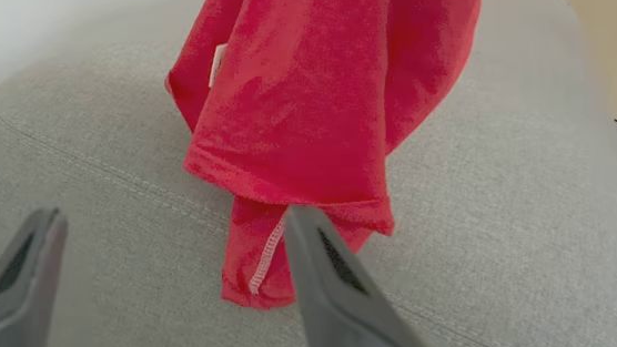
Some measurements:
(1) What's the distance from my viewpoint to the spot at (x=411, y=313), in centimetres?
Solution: 34.4 centimetres
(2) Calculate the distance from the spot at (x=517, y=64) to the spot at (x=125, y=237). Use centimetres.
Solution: 46.2 centimetres
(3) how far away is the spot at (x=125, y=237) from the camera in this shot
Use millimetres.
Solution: 355 millimetres
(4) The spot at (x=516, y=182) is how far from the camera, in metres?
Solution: 0.443 metres
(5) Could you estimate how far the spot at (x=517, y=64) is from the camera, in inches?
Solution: 24.9 inches
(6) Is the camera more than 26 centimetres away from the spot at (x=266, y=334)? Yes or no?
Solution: yes
